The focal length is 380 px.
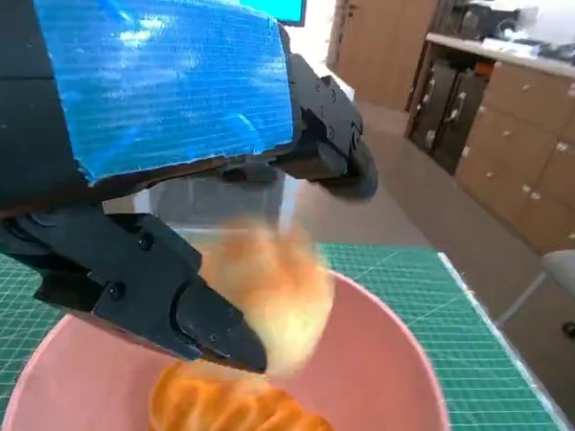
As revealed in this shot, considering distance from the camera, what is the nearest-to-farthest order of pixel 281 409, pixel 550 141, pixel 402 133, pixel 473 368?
pixel 281 409, pixel 473 368, pixel 550 141, pixel 402 133

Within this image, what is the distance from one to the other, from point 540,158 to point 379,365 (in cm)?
212.3

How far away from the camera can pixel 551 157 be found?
1844mm

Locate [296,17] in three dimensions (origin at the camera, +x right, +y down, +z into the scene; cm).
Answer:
(2.6, -55.3, 104.1)

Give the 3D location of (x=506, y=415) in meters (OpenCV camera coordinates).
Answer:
(0.166, 0.152, 0.280)

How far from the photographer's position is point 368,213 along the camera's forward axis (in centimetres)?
207.8

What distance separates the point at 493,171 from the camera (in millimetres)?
2208

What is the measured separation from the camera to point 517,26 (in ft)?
8.60

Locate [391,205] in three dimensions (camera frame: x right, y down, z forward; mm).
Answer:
(608, -59, 2190)

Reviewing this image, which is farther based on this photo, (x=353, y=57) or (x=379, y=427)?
(x=353, y=57)

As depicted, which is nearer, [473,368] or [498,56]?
[473,368]

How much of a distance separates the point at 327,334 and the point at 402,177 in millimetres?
2449

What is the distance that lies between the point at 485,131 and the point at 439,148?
1.887 ft

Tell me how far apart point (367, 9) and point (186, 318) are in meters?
3.98

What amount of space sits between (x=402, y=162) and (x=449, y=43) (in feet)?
3.13

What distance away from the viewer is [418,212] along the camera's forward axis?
2155 millimetres

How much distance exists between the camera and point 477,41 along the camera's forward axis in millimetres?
2716

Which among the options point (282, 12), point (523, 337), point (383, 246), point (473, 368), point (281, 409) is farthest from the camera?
point (523, 337)

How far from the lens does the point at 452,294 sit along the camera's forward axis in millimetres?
403

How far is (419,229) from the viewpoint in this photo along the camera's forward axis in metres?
2.00

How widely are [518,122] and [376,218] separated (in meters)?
0.96

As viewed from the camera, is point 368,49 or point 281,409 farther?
point 368,49

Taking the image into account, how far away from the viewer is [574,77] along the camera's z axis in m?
1.75
